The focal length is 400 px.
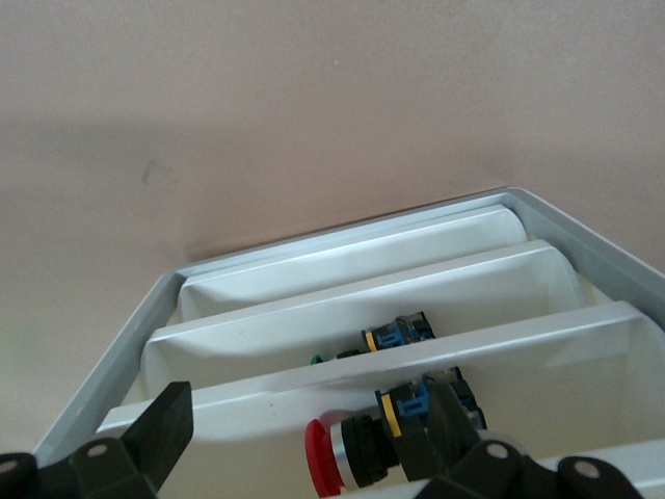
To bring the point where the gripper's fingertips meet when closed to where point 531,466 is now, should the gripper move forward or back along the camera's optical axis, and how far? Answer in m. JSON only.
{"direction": "back", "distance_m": 0.059}

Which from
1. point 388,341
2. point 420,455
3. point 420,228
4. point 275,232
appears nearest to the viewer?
point 420,455

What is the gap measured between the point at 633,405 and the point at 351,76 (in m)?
0.242

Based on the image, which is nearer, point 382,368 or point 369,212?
point 382,368

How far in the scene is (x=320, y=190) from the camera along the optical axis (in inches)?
11.99

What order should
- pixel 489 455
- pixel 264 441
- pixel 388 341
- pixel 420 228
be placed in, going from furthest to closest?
pixel 420 228 → pixel 388 341 → pixel 264 441 → pixel 489 455

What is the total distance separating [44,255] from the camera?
1.069 feet

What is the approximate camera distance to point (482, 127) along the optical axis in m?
0.285

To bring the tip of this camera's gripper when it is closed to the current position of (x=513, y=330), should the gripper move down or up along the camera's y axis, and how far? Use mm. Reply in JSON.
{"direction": "up", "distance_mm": 29}

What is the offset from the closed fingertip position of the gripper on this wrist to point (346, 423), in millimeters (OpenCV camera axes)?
(15, 16, 21)

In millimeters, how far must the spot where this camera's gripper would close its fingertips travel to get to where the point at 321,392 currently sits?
18

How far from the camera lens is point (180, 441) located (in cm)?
14.2

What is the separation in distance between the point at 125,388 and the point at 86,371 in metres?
0.205

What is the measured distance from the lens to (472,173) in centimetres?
30.0

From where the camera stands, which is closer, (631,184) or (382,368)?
(382,368)

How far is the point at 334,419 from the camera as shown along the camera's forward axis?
0.191 meters

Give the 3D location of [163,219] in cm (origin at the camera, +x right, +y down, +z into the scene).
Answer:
(-13.4, -2.7, 31.3)

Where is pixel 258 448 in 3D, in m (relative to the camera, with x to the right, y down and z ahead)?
(-0.038, 0.096, 0.198)

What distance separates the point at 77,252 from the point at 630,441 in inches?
15.26

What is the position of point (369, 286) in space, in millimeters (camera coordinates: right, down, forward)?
(20, 20, 243)

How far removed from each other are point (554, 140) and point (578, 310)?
164mm

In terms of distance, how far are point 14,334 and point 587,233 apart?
46.1 centimetres

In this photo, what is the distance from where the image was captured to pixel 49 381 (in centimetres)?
38.6

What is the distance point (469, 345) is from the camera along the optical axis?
177 mm

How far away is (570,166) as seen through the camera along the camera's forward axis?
29.9 cm

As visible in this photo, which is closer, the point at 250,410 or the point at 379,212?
the point at 250,410

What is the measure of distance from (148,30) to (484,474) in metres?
0.296
